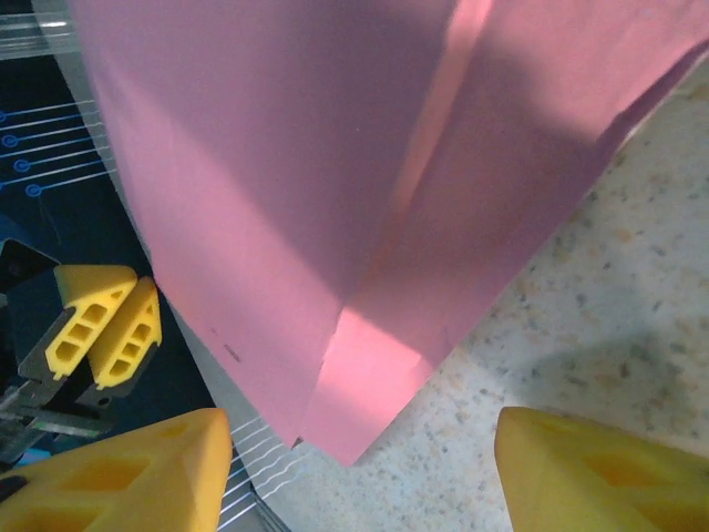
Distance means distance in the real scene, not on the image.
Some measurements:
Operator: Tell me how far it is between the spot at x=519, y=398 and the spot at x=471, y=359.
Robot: Around 0.6 inches
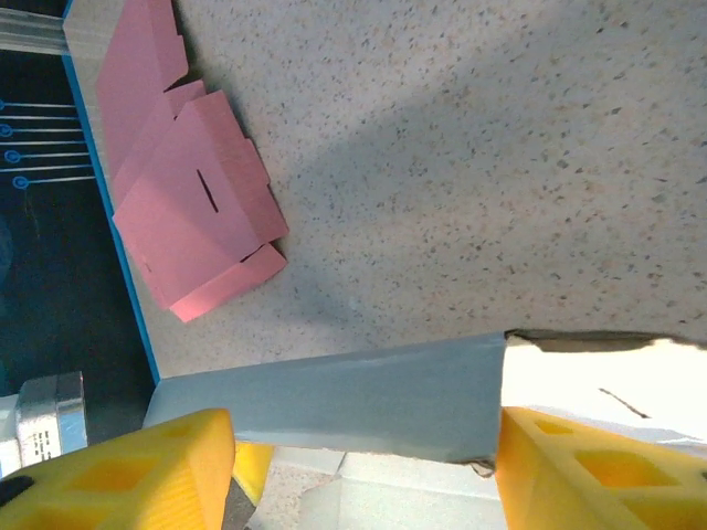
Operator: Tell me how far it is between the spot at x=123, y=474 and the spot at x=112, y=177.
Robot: Around 19.7 inches
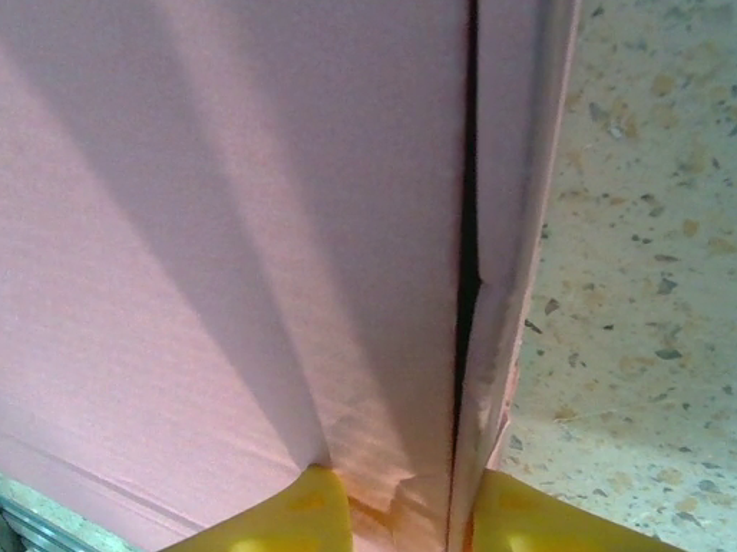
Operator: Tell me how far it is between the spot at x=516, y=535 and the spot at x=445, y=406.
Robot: Around 1.2 inches
